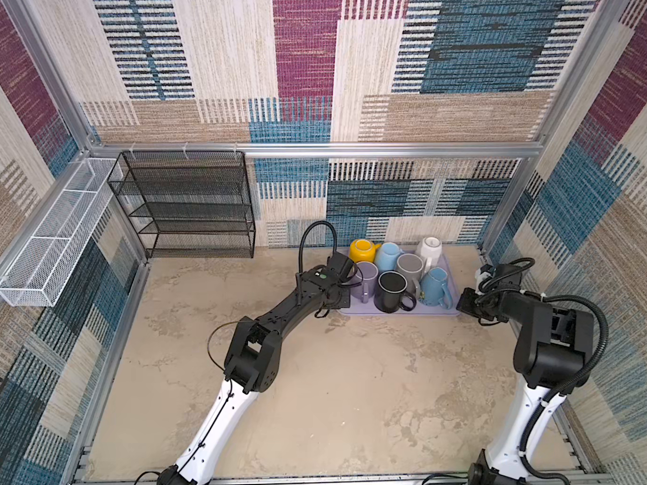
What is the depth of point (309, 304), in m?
0.76
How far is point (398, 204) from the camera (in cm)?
114.9
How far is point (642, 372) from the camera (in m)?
0.70
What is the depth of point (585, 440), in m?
0.86
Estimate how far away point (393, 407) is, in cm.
88.9
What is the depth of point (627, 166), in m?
0.72
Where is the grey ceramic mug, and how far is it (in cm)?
(412, 265), 103.0 cm
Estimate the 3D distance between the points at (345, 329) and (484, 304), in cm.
37.0
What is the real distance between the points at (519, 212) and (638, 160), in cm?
39.3
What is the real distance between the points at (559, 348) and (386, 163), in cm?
66.5
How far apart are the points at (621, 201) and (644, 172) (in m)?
0.07
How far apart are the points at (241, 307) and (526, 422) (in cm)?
76.0
